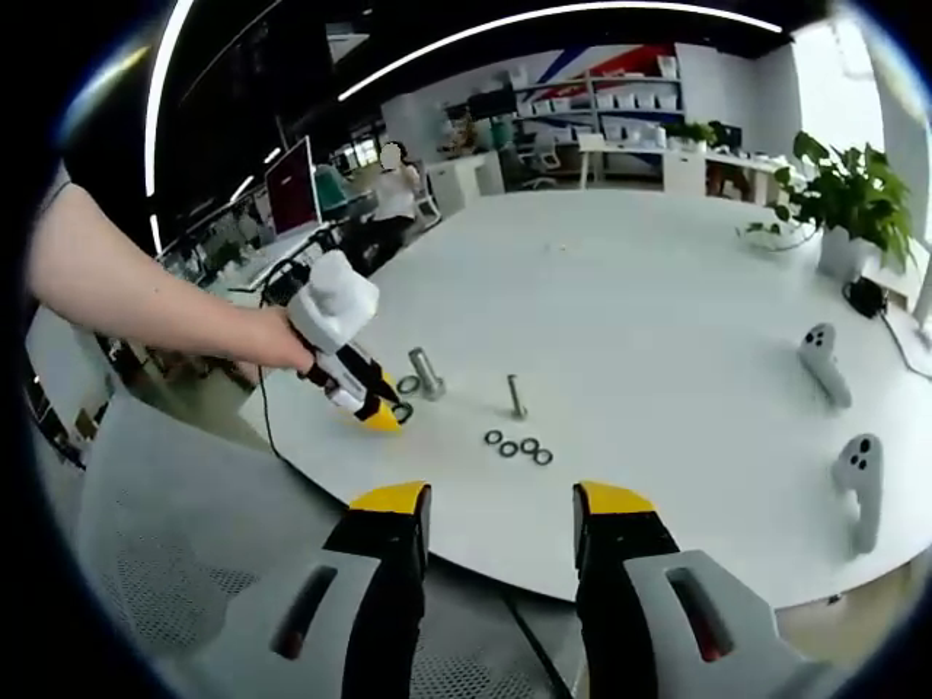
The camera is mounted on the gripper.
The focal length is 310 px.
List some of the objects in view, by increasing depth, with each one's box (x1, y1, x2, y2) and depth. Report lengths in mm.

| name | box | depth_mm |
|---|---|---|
| large silver metal bolt | [409, 347, 446, 400] | 369 |
| white desk | [266, 191, 932, 607] | 381 |
| computer monitor | [265, 137, 322, 236] | 639 |
| white desk | [580, 141, 782, 205] | 1980 |
| green potted plant | [663, 122, 715, 151] | 2028 |
| computer monitor | [467, 87, 517, 121] | 3003 |
| white desk | [427, 151, 505, 217] | 3175 |

